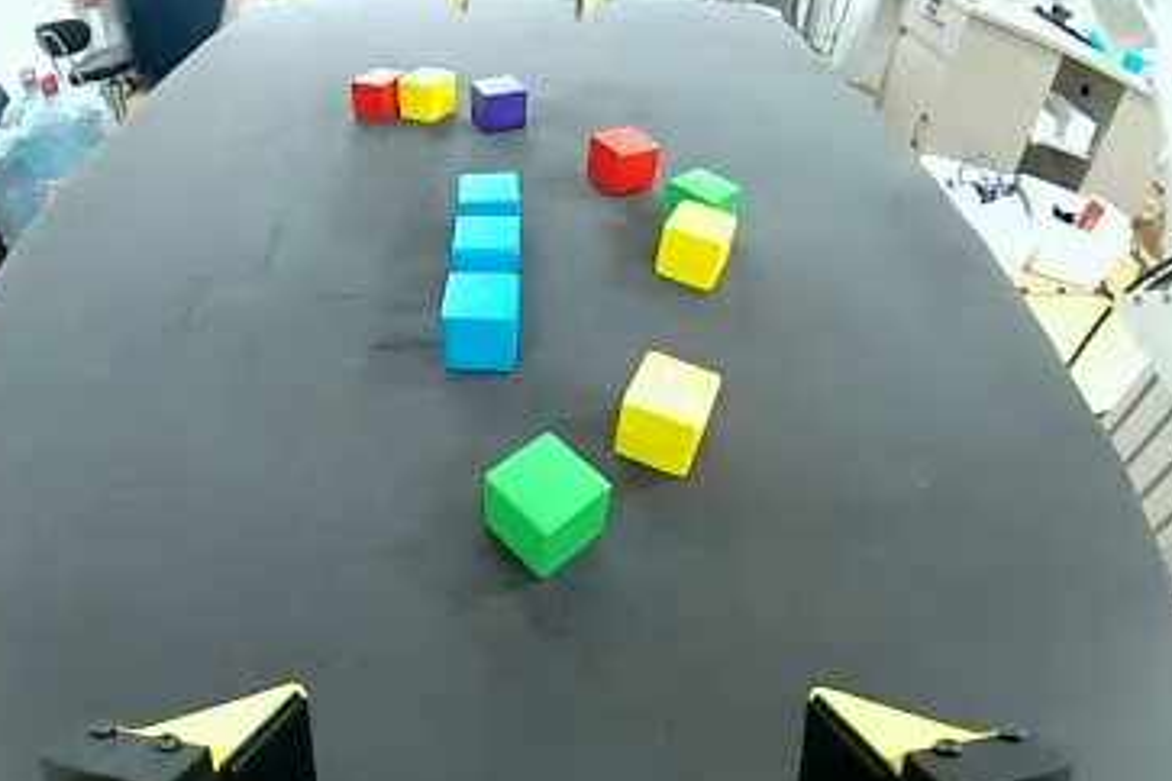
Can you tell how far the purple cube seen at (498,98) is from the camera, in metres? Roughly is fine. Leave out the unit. 0.41
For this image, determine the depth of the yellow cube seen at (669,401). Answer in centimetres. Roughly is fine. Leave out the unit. 25
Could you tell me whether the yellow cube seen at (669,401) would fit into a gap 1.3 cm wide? no
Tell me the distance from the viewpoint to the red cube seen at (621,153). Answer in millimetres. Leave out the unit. 364
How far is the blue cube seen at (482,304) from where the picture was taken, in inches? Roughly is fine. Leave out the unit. 11
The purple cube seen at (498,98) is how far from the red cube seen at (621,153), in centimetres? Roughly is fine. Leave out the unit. 11
